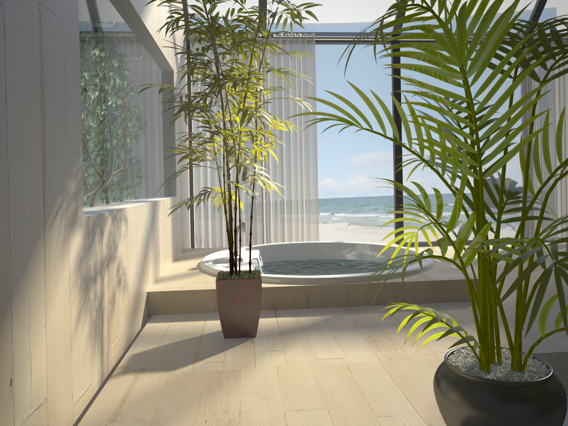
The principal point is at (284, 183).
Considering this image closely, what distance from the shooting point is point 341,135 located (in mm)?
15237

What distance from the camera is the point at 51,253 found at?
132 cm

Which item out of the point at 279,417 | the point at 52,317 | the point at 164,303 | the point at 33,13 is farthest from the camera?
the point at 164,303

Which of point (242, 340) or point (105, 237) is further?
point (242, 340)

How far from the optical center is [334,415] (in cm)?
144

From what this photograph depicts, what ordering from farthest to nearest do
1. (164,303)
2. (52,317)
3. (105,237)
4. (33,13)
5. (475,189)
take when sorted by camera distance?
(164,303)
(105,237)
(52,317)
(33,13)
(475,189)

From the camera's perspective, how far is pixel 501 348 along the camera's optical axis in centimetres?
131

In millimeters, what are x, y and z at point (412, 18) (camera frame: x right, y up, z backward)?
(262, 336, -999)

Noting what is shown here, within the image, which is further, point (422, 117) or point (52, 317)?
point (52, 317)

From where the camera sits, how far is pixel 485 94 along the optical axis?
1469cm

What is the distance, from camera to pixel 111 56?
2.15 meters

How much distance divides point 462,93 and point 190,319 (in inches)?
555

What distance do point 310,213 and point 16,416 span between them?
3.72 m

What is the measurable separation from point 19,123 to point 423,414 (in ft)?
4.41

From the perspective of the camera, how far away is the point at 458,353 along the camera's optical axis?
129cm

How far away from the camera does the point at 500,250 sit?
4.57 m

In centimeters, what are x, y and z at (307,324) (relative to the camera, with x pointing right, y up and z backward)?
(11, -68, -235)

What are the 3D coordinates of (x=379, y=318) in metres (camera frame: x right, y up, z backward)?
(0.47, -0.67, -2.43)

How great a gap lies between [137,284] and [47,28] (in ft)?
4.48

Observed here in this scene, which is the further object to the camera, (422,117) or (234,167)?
(234,167)

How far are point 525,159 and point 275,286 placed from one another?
1.71 m

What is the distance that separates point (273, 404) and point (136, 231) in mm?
1169

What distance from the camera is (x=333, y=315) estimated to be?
250 centimetres
